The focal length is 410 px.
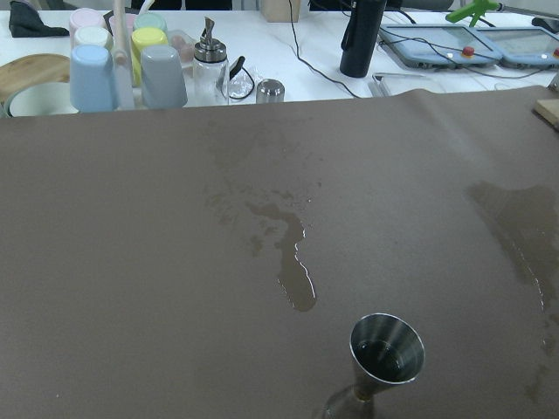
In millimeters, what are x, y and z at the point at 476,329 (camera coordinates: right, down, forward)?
(196, 118, 406)

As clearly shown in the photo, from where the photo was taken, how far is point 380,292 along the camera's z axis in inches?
16.72

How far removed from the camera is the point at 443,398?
1.158ft

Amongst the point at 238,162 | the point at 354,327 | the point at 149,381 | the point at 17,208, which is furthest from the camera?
the point at 238,162

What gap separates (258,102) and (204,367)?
0.586 meters

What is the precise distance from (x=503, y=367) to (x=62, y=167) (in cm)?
53.6

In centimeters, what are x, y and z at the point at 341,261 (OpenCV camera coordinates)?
(6.8, 5.5, 44.8)

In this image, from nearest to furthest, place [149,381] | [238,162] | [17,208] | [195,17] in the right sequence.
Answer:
[149,381] → [17,208] → [238,162] → [195,17]

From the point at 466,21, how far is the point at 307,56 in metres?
0.607

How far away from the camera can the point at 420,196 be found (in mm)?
541

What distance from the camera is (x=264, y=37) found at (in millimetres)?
1104

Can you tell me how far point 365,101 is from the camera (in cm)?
70.3

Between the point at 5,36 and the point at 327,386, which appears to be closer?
the point at 327,386

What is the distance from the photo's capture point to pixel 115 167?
20.30 inches

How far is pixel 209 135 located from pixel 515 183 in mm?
447

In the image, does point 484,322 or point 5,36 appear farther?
point 5,36

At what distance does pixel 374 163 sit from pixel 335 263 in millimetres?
199

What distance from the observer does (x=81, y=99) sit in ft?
2.037

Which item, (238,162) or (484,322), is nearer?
(484,322)

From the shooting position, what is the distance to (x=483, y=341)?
39.6 cm

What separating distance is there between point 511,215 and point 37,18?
1114 mm

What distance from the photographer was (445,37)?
1168mm

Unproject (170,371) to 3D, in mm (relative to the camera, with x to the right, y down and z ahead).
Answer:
(-92, 135, 343)
